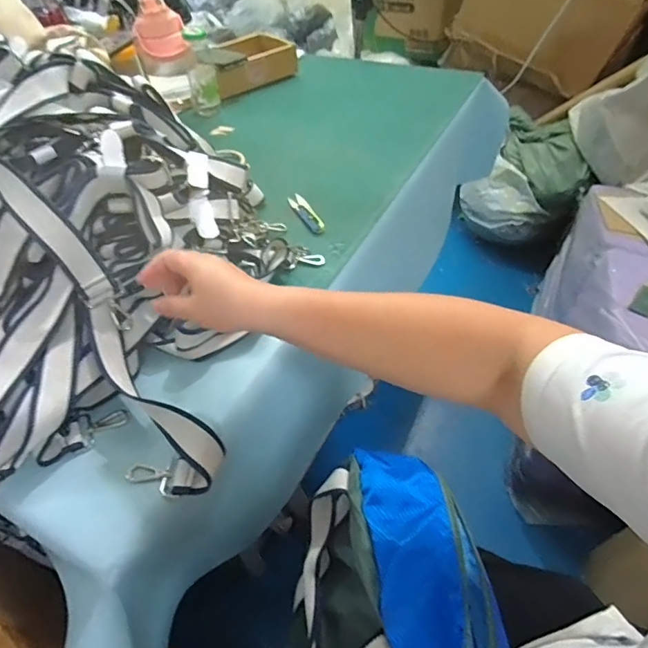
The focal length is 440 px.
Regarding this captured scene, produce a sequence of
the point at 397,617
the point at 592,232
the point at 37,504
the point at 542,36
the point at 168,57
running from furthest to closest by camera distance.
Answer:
the point at 542,36
the point at 592,232
the point at 168,57
the point at 37,504
the point at 397,617

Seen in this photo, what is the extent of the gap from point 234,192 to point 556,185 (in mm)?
1272

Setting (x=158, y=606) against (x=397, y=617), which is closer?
(x=397, y=617)

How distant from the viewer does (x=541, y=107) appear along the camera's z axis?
5.373 ft

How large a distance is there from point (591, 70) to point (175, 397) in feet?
5.422

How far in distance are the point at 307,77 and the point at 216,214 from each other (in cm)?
69.6

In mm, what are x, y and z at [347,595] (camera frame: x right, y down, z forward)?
(26, 303, 491)

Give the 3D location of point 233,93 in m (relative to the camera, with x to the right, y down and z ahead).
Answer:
(-0.209, -0.530, 1.018)

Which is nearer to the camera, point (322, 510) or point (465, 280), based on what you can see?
point (322, 510)

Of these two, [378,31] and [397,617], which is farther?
[378,31]

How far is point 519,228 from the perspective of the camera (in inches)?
62.62

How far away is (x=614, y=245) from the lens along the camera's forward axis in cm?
107.2

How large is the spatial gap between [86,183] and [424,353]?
393 mm

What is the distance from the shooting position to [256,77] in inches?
41.00

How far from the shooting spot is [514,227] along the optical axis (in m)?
1.587

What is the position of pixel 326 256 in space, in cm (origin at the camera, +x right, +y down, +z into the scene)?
(0.3, -9.7, 64.6)

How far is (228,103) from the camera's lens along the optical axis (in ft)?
3.396

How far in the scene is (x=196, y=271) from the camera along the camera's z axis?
394mm

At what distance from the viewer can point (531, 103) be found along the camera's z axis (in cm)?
168.5

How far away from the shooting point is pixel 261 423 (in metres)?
0.547

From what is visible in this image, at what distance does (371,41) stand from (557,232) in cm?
104.3

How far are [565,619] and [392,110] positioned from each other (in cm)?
98.7

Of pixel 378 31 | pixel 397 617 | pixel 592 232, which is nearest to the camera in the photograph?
pixel 397 617
